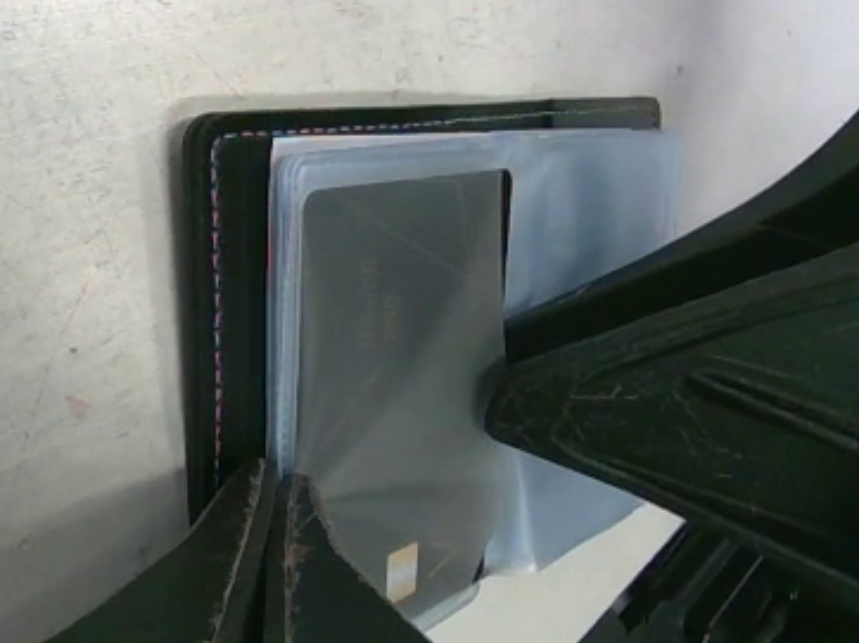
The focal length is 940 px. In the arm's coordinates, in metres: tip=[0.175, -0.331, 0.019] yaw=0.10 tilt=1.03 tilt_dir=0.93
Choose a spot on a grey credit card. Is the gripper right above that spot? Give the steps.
Grey credit card: pixel (402, 259)
Going straight down, the gripper lands at: (242, 480)
Error right in the picture ≈ 0.026 m
Error up in the picture ≈ 0.035 m
Picture right, in the arm's axes = (cos(yaw), sin(yaw)) = (cos(0.10), sin(0.10)) = (0.995, 0.100)
Picture up, in the arm's axes = (-sin(yaw), cos(yaw)) = (-0.100, 0.995)
Move = error right × picture right + error up × picture up = 0.026 × (0.995, 0.100) + 0.035 × (-0.100, 0.995) = (0.022, 0.037) m
New position = tip + move = (0.175, -0.331) + (0.022, 0.037) = (0.197, -0.294) m
Distance to move = √(0.022² + 0.037²) = 0.043 m
Lined up (within 0.02 m)? 0.043 ≥ 0.02, so no
